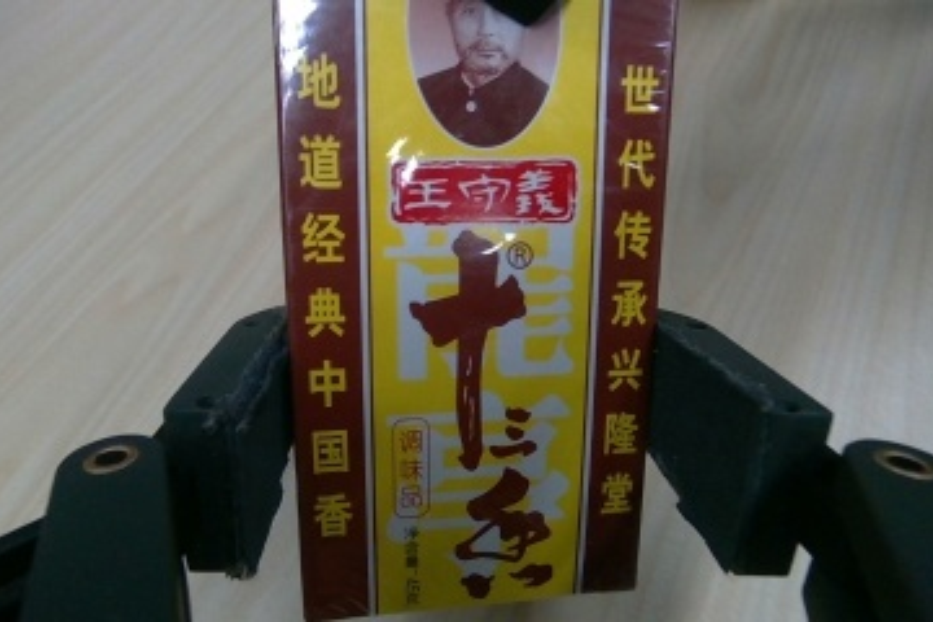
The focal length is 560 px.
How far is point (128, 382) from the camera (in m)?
0.19
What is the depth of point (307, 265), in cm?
7.9
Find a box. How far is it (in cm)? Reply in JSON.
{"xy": [475, 125], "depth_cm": 7.8}
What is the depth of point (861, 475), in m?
0.06
